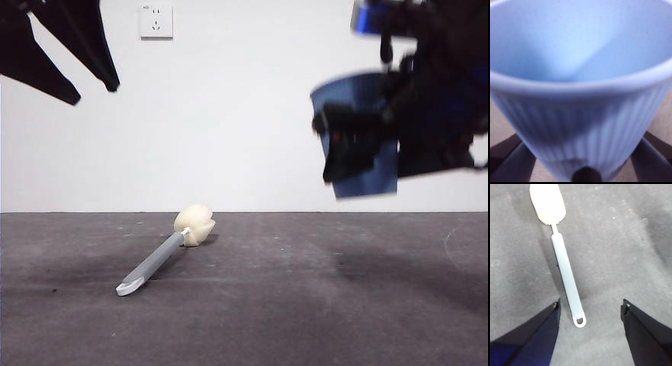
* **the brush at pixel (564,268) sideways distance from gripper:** 4 cm to the left
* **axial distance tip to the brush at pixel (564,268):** 18 cm
